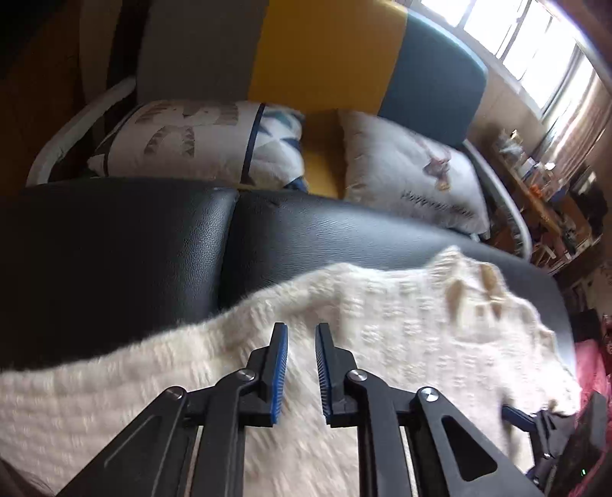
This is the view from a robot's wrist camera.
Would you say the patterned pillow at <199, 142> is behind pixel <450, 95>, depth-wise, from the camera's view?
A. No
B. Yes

A. No

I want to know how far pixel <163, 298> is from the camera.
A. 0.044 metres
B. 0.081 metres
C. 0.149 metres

C. 0.149 metres

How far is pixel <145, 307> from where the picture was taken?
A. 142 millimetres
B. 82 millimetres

A. 142 millimetres

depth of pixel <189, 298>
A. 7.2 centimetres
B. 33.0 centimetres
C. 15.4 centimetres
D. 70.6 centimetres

C. 15.4 centimetres

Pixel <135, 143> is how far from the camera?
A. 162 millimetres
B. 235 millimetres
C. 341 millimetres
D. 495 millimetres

C. 341 millimetres

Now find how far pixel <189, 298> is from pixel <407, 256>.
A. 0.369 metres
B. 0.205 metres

B. 0.205 metres

